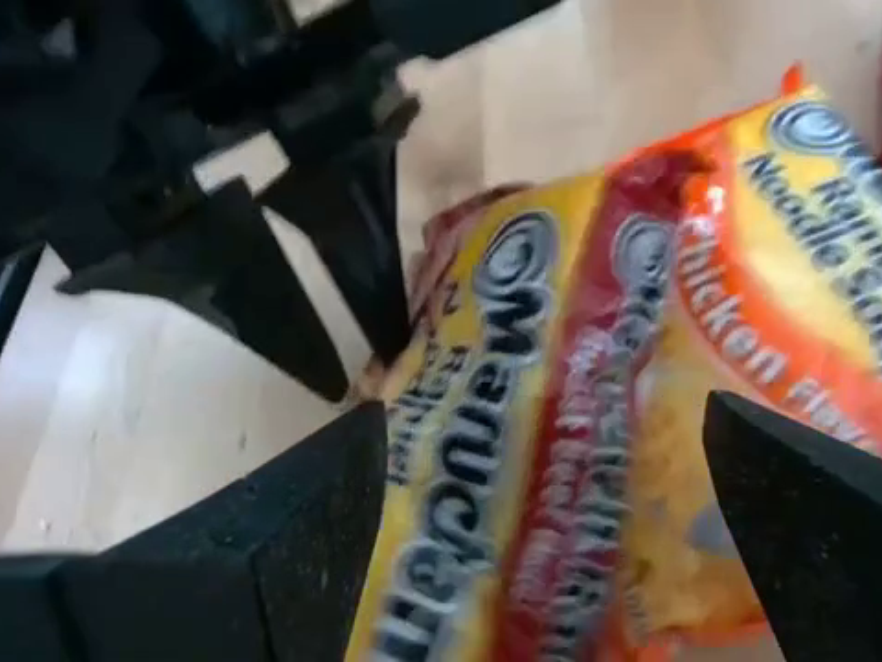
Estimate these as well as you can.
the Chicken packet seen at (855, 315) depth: 12.7cm
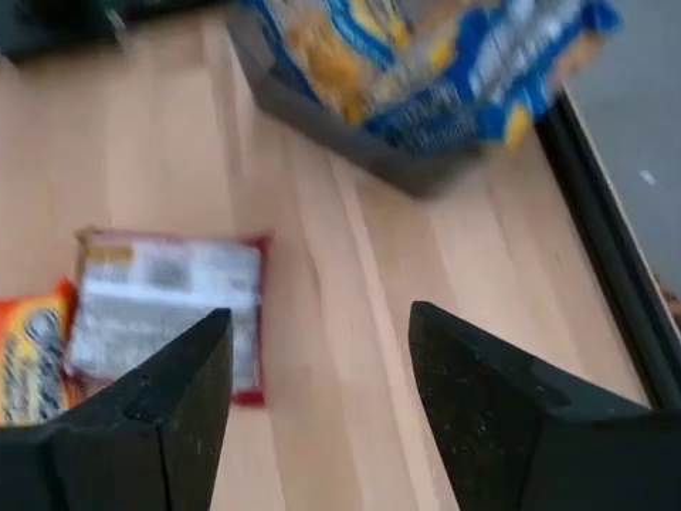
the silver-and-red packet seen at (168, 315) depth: 29.5cm
